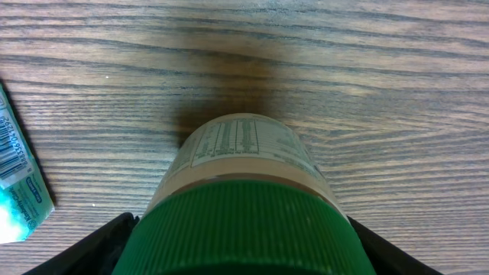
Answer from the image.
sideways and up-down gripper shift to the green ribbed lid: right 0.0 centimeters; up 2.9 centimeters
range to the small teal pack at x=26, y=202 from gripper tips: 10.4 centimeters
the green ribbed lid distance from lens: 5.6 centimeters
